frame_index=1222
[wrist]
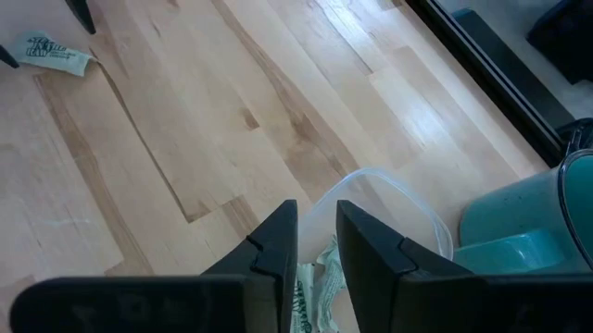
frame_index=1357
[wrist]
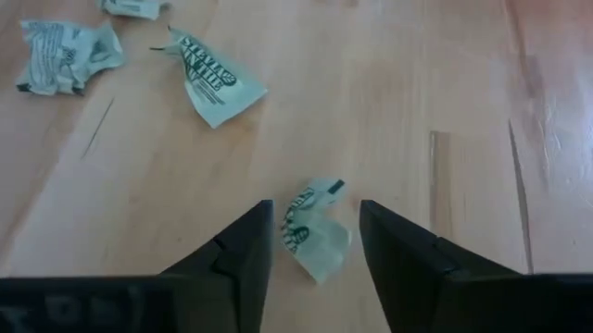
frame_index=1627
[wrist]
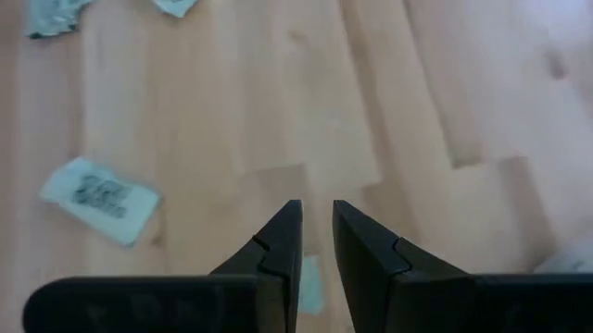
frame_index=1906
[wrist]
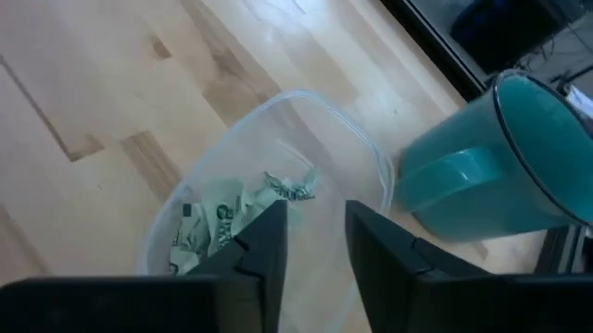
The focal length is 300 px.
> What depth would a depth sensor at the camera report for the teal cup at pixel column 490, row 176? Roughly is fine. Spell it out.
Seventeen centimetres
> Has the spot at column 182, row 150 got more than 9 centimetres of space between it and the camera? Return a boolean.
True
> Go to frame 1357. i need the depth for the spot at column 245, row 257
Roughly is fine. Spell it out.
Seven centimetres
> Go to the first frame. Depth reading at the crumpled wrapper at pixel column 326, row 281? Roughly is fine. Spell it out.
Twenty-one centimetres
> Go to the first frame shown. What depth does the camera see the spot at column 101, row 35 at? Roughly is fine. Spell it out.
Twenty-five centimetres
